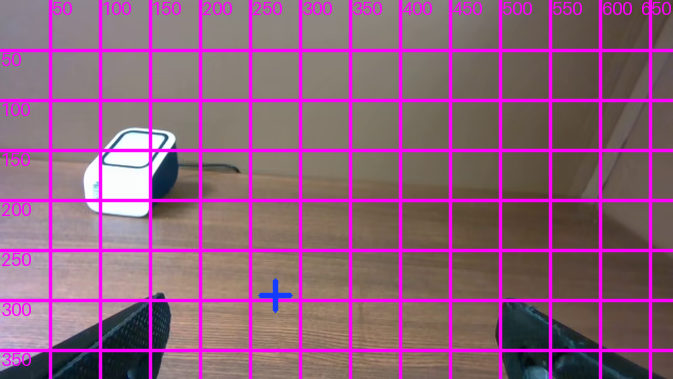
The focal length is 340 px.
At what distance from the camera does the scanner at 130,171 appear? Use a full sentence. Measured from the camera, the scanner at 130,171 is 45.0 cm away.
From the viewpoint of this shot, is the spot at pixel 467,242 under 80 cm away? Yes
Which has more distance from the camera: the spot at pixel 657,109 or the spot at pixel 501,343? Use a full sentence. Comparing how far the spot at pixel 501,343 and the spot at pixel 657,109 are from the camera, the farther is the spot at pixel 657,109.
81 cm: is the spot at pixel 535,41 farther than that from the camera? No
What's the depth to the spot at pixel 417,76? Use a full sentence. The estimated depth of the spot at pixel 417,76 from the camera is 57.0 cm.
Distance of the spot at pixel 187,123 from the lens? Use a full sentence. The camera is separated from the spot at pixel 187,123 by 58.8 cm.
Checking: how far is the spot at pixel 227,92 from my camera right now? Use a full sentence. Seen from the camera, the spot at pixel 227,92 lies at a depth of 56.7 cm.
